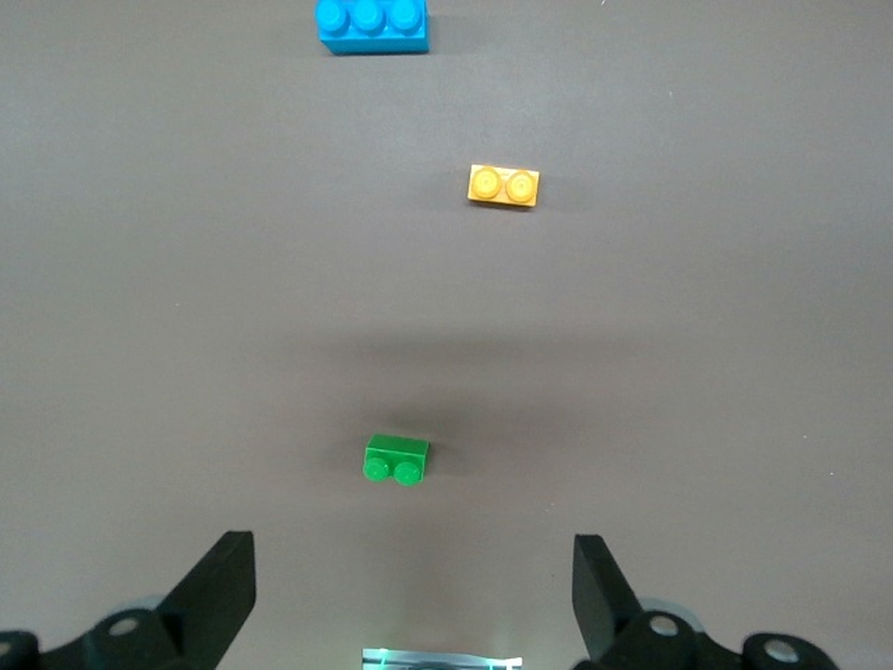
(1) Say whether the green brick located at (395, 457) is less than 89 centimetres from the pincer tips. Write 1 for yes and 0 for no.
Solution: 1
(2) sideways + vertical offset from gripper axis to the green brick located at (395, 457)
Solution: left: 4.7 centimetres, down: 9.2 centimetres
